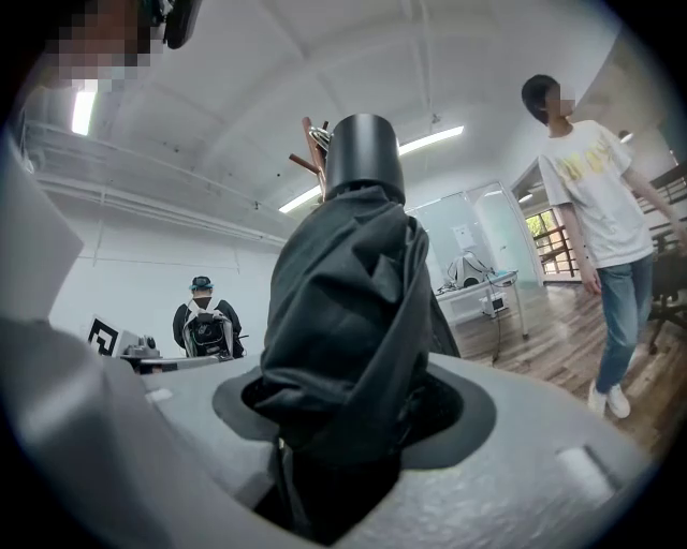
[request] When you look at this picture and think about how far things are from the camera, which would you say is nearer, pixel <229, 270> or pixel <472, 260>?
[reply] Pixel <472, 260> is nearer the lens.
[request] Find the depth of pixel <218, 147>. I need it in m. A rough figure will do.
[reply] Roughly 1.9 m from the viewpoint.
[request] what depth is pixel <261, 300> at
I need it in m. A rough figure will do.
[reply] I'd estimate 3.3 m.
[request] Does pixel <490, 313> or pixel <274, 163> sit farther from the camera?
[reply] That would be pixel <274, 163>.
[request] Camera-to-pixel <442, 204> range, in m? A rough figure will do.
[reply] It's 2.9 m away.
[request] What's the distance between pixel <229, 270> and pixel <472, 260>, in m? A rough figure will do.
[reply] Estimated: 4.0 m.
